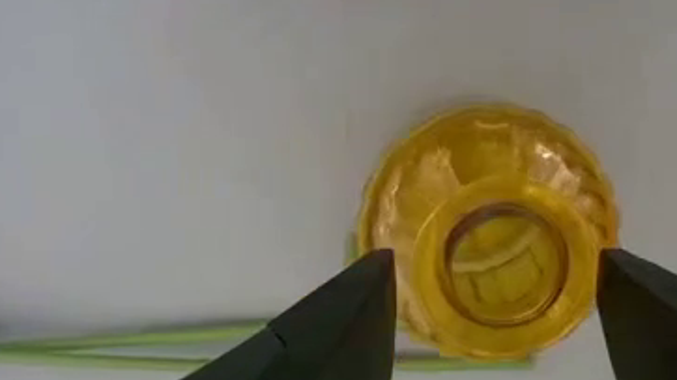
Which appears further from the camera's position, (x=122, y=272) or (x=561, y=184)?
(x=122, y=272)

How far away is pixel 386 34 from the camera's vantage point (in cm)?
19.9

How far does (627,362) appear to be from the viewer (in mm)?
91

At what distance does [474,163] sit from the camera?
124mm

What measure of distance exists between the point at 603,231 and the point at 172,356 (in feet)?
0.541

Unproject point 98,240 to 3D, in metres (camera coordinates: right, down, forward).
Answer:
(-0.081, 0.017, 0.225)

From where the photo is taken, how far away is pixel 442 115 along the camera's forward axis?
0.659 feet

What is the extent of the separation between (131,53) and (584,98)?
0.494 ft

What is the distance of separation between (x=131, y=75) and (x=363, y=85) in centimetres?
7.6

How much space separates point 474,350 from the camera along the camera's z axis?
0.392 ft

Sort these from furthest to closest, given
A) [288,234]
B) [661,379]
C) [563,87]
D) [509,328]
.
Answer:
[288,234]
[563,87]
[509,328]
[661,379]

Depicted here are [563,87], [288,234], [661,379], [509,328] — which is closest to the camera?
[661,379]

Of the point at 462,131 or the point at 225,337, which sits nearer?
the point at 462,131

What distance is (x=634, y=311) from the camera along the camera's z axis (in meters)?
0.088

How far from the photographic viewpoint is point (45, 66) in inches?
8.52

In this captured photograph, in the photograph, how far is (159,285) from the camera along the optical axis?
0.740 ft

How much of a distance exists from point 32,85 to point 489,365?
0.183 metres

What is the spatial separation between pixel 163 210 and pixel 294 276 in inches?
1.96

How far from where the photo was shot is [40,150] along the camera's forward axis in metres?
0.222

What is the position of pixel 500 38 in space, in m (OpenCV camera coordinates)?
(0.054, -0.050, 0.194)

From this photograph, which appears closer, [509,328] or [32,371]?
[509,328]

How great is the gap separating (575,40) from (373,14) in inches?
2.65

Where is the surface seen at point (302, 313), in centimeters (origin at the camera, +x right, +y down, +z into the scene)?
(-0.4, 1.6, 8.3)
